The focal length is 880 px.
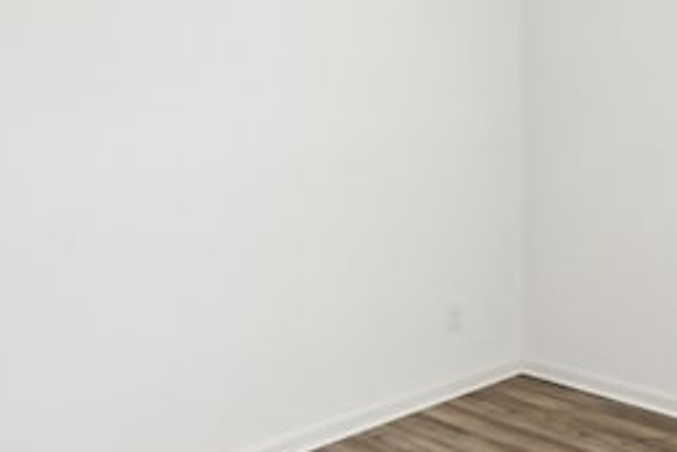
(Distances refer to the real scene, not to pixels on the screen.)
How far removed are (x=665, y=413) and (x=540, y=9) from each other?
6.49 ft

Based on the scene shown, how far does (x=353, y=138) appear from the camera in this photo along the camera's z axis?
370cm

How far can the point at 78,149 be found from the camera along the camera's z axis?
9.89 feet

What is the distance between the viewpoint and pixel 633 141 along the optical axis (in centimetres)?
375

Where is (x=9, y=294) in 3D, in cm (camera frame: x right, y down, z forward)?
(-96, 20, 293)

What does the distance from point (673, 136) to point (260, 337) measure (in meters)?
1.88

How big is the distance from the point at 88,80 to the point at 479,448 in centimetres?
197

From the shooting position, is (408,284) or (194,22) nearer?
(194,22)

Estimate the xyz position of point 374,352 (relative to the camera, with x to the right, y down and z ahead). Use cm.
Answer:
(17, 54, 386)

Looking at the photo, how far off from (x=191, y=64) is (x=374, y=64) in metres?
0.84

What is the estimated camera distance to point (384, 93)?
12.4 ft

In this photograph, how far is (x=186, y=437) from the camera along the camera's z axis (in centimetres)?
335

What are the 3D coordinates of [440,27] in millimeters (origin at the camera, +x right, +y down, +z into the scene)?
(466, -904, 3944)

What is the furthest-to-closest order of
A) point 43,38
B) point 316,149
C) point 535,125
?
point 535,125 → point 316,149 → point 43,38

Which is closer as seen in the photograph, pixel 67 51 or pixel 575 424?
pixel 67 51

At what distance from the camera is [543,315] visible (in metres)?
4.30

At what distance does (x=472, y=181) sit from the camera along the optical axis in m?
4.14

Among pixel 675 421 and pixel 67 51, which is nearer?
pixel 67 51

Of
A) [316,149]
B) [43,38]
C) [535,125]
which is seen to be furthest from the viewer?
[535,125]

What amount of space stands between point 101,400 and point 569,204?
2.18 meters

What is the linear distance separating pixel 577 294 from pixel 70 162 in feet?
7.60

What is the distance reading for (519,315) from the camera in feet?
14.5

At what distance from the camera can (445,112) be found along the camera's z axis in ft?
13.1
